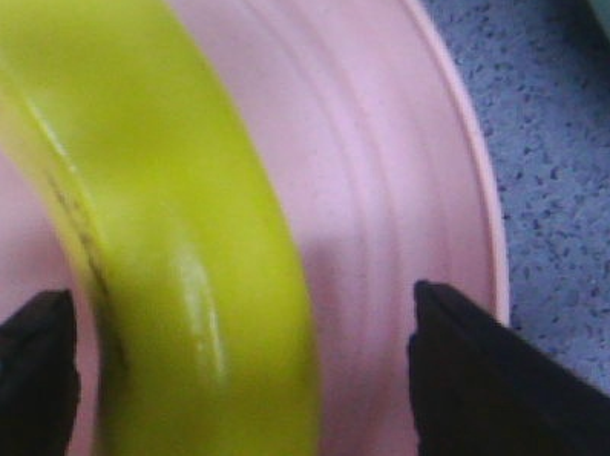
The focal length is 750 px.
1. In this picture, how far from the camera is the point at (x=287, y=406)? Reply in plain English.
Somewhere near 118 millimeters.
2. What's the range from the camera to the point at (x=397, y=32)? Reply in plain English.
Maybe 162 millimeters.
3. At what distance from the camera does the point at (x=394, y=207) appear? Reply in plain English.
Looks like 164 millimeters.
